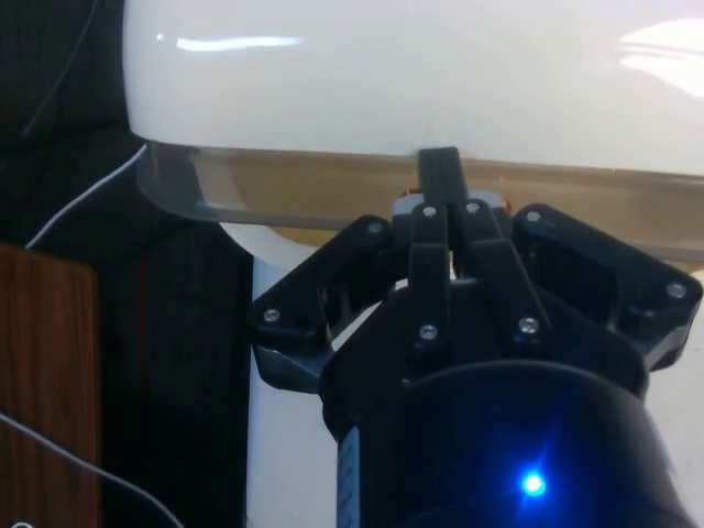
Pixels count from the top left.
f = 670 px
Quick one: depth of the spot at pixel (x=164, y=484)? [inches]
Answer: 71.8 in.
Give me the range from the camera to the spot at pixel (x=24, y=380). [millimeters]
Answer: 767 mm.
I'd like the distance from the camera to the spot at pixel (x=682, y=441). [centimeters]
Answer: 56.4 cm.
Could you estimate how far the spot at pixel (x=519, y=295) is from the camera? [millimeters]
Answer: 148 mm.
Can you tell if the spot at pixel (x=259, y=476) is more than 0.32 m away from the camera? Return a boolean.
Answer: True
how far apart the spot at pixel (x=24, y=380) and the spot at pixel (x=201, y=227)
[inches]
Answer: 29.8 in.
